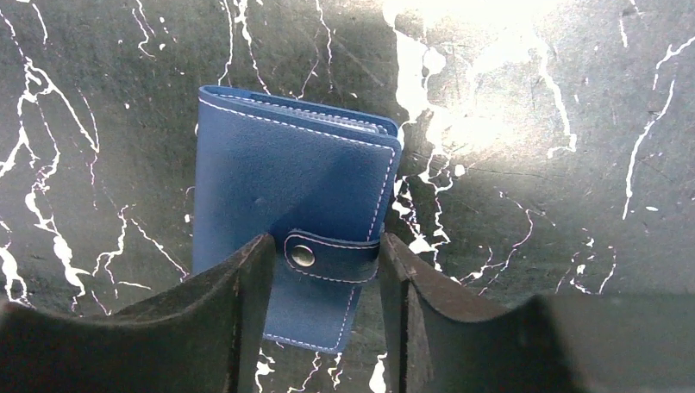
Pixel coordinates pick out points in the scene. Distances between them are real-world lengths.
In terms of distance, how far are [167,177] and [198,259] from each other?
0.039m

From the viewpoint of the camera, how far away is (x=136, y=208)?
6.61 inches

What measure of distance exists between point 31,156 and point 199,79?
0.290 feet

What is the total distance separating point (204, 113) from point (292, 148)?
0.032 metres

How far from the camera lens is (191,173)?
159mm

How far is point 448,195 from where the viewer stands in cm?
15.5

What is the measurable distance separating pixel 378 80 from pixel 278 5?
0.144 ft

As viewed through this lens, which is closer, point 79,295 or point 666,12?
point 666,12

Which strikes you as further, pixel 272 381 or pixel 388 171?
pixel 272 381

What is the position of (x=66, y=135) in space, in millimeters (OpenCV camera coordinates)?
(-119, -26, 156)

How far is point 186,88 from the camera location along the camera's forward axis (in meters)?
0.144

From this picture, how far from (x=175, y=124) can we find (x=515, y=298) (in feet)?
0.551

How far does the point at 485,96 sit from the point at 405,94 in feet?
0.097

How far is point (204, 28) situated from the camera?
13.5 cm

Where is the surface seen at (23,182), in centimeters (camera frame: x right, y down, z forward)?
(-14.7, -0.7, 16.7)

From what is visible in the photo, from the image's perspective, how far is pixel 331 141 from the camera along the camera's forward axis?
5.00 inches

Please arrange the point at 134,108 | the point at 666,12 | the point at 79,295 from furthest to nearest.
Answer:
the point at 79,295 > the point at 134,108 > the point at 666,12

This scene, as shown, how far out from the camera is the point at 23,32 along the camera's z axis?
0.459ft

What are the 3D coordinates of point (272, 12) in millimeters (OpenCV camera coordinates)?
(-26, -65, 131)

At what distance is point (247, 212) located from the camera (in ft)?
0.465

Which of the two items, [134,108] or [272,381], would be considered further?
[272,381]

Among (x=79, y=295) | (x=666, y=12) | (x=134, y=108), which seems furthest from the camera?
(x=79, y=295)

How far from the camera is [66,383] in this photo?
41mm
